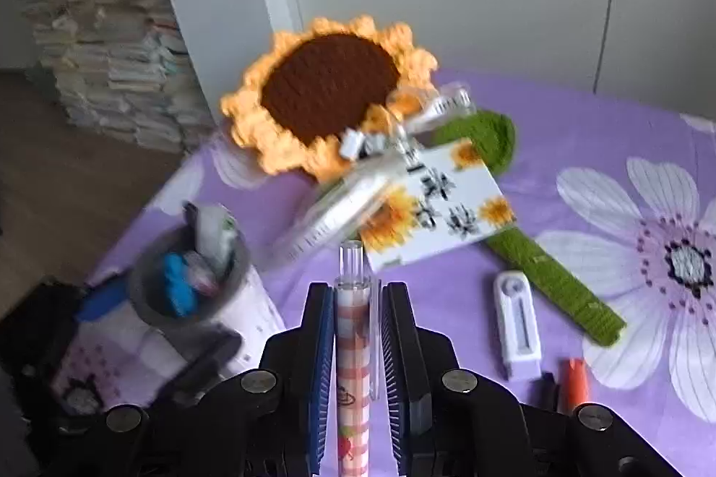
**Pulling the pen holder seen at (238, 307) to centre it in the picture: is the trailing edge its left or right side?**
left

**If the robot grabbed at the view's centre and missed the pen holder seen at (238, 307), on which side of the pen holder seen at (238, 307) did that attempt land, left or right?**
right

